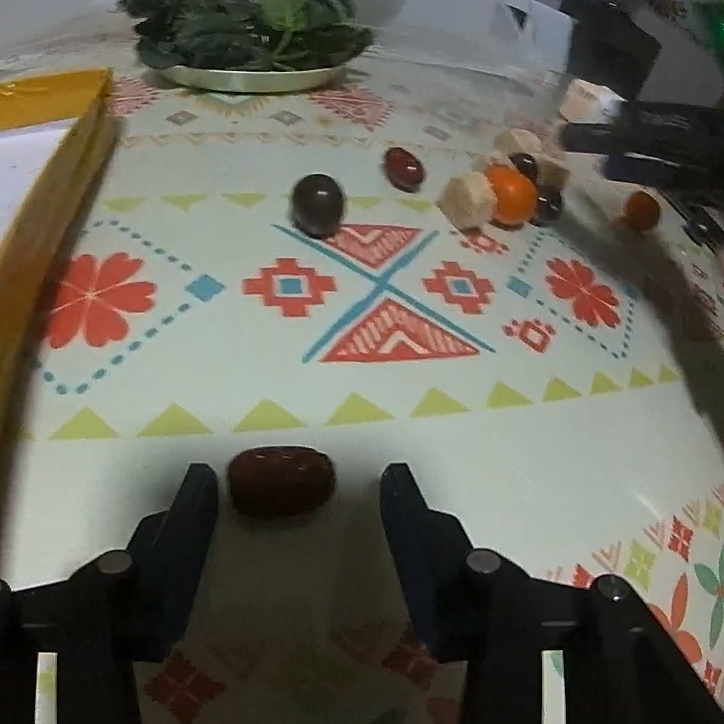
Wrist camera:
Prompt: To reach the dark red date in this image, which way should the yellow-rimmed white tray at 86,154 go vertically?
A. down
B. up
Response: A.

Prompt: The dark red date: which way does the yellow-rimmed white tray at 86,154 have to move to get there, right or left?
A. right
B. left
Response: A.

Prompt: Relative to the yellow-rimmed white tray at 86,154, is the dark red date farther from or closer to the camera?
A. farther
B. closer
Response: B.

